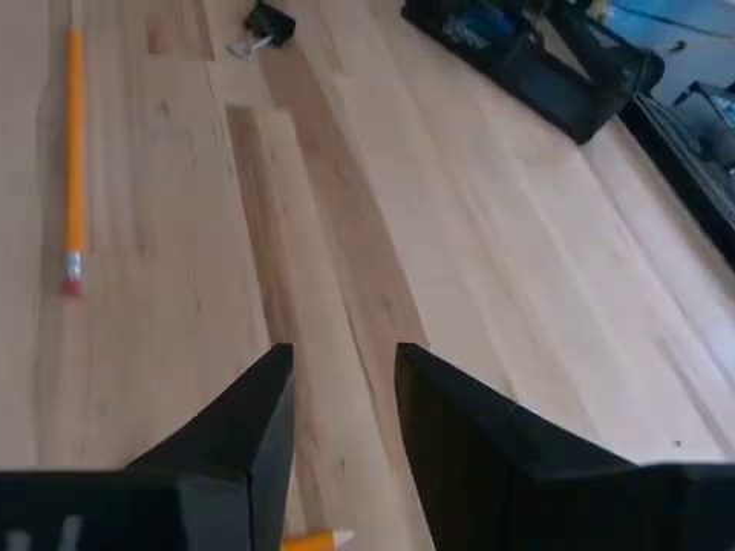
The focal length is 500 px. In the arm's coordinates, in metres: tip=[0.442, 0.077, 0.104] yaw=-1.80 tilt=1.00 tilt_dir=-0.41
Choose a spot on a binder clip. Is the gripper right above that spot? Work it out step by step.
Binder clip: at (262, 25)
Spot straight below the gripper: (255, 480)
Gap right in the image: about -0.018 m
Gap up in the image: about 0.303 m
Image right, in the arm's axes = (cos(yaw), sin(yaw)) = (cos(-1.80), sin(-1.80)) = (-0.227, -0.974)
Image up, in the arm's axes = (-sin(yaw), cos(yaw)) = (0.974, -0.227)
Move = gap right * image right + gap up * image up = -0.018 * (-0.227, -0.974) + 0.303 * (0.974, -0.227) = (0.299, -0.051) m
Target = tip + move = (0.442, 0.077) + (0.299, -0.051) = (0.741, 0.026) m
Length of the move = sqrt(0.299^2 + (-0.051)^2) = 0.303 m
Lined up (within 0.02 m)? 0.303 >= 0.02, so no
